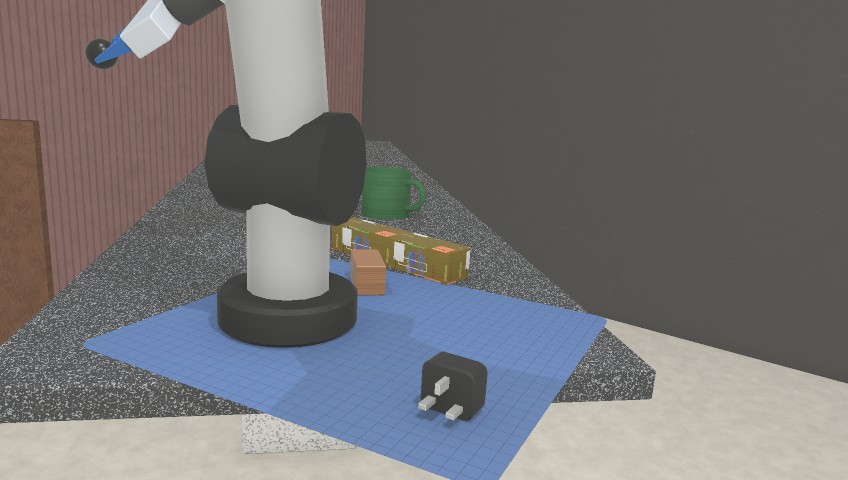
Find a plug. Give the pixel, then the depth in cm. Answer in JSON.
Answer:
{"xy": [453, 386], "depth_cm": 45.5}

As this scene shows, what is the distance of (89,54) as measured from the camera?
2.728 feet

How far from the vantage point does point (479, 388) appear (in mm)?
454

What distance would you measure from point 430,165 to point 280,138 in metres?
3.34

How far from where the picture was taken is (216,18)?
10.259ft

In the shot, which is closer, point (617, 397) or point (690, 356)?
point (617, 397)

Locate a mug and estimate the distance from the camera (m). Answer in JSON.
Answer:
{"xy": [389, 193], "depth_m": 1.061}

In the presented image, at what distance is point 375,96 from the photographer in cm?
401.1

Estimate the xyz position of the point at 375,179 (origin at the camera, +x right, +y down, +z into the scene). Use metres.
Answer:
(-0.080, -0.100, 1.058)

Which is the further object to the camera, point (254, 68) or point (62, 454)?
point (62, 454)

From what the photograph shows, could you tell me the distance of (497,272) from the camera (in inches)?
32.11

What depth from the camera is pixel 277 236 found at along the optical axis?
55.8 cm

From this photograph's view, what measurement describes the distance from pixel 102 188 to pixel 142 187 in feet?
0.62

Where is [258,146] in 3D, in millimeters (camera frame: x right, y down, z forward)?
(-138, -78, 534)

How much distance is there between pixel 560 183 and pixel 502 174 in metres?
0.35

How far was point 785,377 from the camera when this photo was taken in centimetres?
277.3

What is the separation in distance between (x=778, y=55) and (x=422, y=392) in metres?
2.82

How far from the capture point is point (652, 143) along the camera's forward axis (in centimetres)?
306.4

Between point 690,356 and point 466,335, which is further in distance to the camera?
point 690,356
